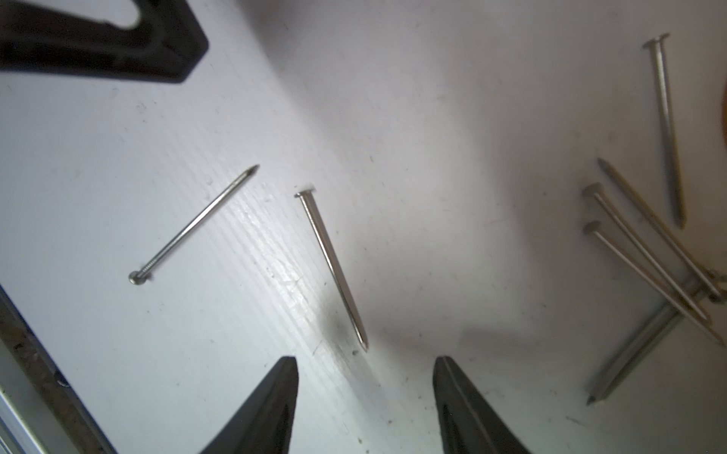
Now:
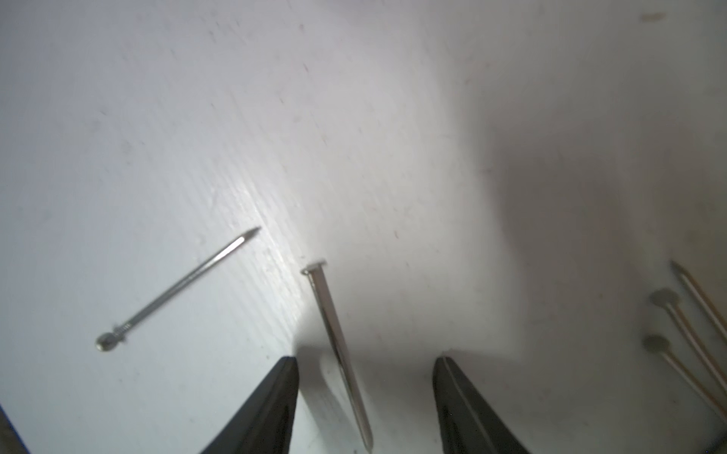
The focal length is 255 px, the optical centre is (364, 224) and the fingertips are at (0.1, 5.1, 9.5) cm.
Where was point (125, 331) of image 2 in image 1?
[151, 268]
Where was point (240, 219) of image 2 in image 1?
[241, 160]
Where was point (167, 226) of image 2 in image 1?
[180, 172]
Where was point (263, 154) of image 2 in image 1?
[256, 102]
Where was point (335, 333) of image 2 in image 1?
[326, 244]
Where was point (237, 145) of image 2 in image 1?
[235, 96]
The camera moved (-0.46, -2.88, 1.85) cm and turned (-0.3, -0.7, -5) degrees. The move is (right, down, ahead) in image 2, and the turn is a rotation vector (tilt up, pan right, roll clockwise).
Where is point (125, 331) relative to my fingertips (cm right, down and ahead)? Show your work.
Same point in image 1: (151, 268)
Lens distortion: small
Without the rotation = (151, 268) rotated by (0.3, 0.7, 5) degrees = (153, 248)
Parallax in y = 248 - 331 = -83 px
Pixels from centre = 248 - 224 = 24 px
Depth = (focal length × move down - pixels from centre × move ahead) / parallax = (255 × (-2.88) - 24 × 1.85) / (-83) = (-734.4 - 44.4) / (-83) = -778.8 / (-83) = 9.4 cm
Right of the camera ≈ -8.8 cm
Down from the camera ≈ 3.7 cm
From the fingertips = (right, down, depth) - fingertips = (-8.8, 3.7, 9.4) - (0.1, 5.1, 9.5) = (-8.9, -1.4, -0.1) cm
If I closed now, would that point be between the fingertips? no
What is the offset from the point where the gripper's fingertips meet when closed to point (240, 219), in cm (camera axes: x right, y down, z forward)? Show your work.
Same point in image 1: (241, 160)
Lens distortion: small
Without the rotation = (241, 160) rotated by (0.3, 0.7, 5) degrees = (251, 149)
Parallax in y = 149 - 219 = -70 px
Pixels from centre = 149 - 224 = -75 px
Depth = (focal length × move down - pixels from centre × move ahead) / parallax = (255 × (-2.88) - (-75) × 1.85) / (-70) = (-734.4 - (-138.75)) / (-70) = -595.65 / (-70) = 8.5 cm
Right of the camera = (x - centre x) × depth / focal length = (240 - 364) × 8.5 / 255 = -4.1 cm
Down from the camera = (y - centre y) × depth / focal length = (219 - 224) × 8.5 / 255 = -0.2 cm
From the fingertips = (right, down, depth) - fingertips = (-4.1, -0.2, 8.5) - (0.1, 5.1, 9.5) = (-4.2, -5.3, -1.0) cm
If I closed now, would that point be between the fingertips? no
